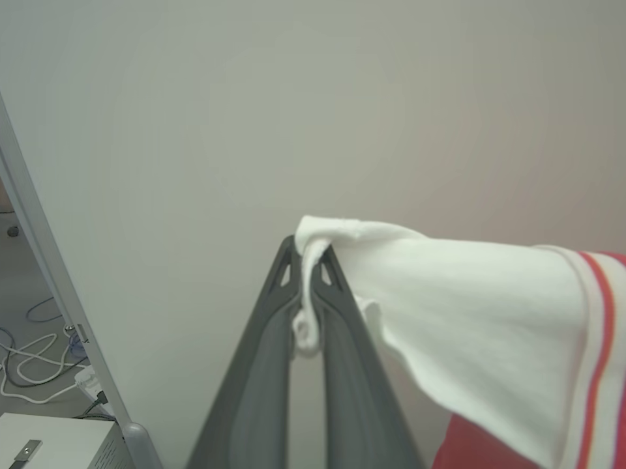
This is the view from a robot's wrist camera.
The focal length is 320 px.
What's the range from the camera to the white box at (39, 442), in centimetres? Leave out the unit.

54.6

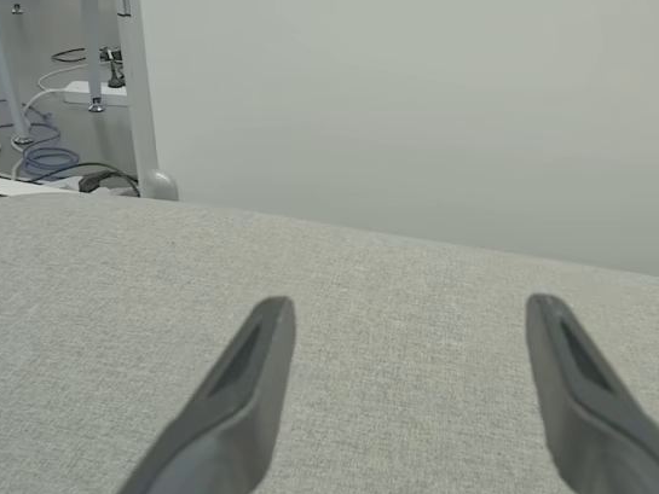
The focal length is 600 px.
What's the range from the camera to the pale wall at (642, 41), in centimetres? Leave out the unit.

51.4

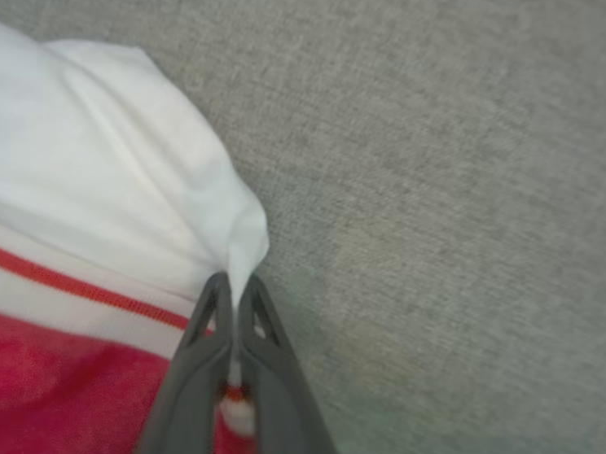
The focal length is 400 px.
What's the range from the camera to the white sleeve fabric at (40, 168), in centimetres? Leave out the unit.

9.2

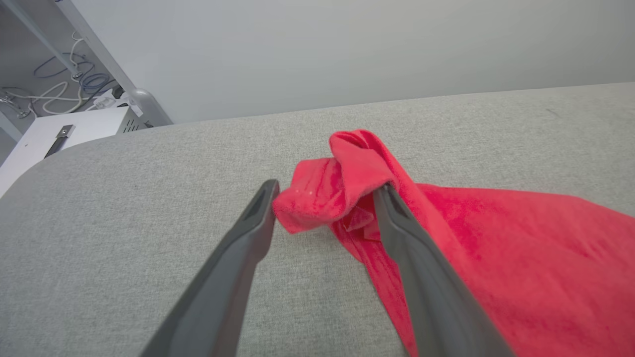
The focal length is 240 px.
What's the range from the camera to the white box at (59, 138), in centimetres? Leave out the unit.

53.5

